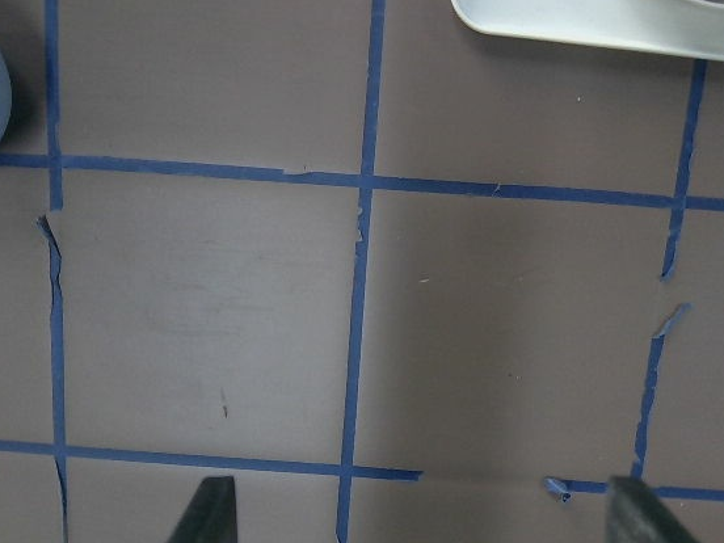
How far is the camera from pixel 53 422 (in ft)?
1.735

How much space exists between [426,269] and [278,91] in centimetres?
17.5

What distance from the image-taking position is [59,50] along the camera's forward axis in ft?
1.478

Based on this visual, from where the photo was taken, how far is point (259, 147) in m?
0.463

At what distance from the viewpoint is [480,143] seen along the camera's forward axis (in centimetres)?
45.6

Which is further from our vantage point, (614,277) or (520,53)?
(614,277)

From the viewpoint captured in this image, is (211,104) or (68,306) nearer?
(211,104)

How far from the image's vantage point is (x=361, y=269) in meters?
0.485

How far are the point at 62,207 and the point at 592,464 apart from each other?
481 millimetres

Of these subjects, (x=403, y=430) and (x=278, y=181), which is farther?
(x=403, y=430)

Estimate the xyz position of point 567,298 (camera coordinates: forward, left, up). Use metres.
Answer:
(0.482, -0.162, -0.021)

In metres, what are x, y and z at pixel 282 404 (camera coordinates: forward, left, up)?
(0.518, 0.067, -0.112)

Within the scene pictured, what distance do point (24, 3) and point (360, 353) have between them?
359mm

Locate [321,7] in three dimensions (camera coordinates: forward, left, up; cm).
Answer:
(43.5, 2.8, 18.8)

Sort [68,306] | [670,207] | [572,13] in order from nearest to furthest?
[572,13] → [670,207] → [68,306]

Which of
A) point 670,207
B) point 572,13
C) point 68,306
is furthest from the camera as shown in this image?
point 68,306

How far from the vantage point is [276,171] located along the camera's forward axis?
18.39 inches

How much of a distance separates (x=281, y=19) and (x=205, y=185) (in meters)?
0.135

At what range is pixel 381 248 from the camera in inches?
18.90

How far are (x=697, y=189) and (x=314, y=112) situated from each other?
29.3 cm

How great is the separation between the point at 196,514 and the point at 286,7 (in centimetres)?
39.3

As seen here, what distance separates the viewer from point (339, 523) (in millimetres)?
542

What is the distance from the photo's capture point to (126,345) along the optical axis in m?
0.509
